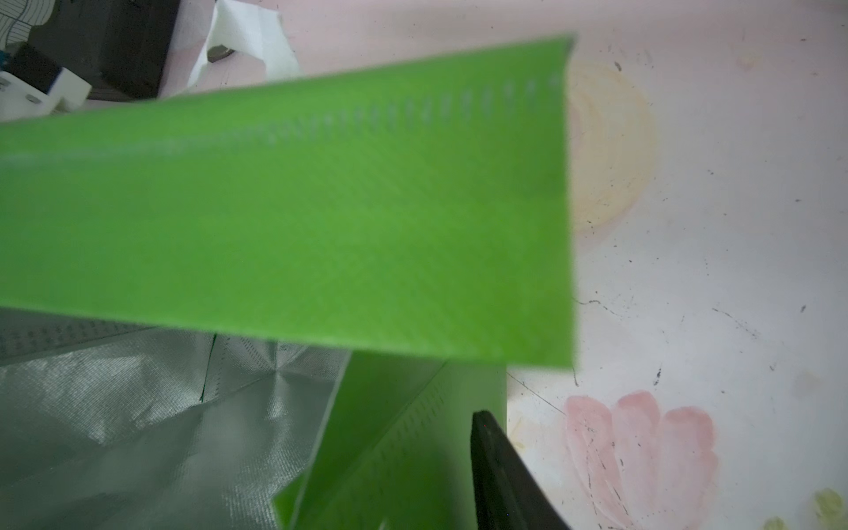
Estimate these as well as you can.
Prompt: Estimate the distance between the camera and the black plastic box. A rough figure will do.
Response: ~38 centimetres

